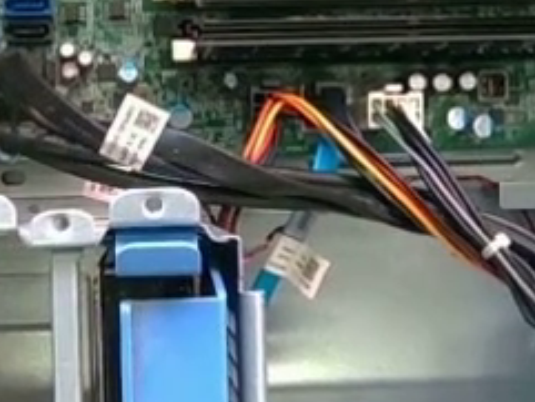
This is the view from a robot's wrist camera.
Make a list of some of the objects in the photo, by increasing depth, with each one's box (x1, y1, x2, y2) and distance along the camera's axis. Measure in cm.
- yellow cable: [273, 93, 486, 269]; 26.1 cm
- yellow cable: [242, 100, 284, 162]; 27.6 cm

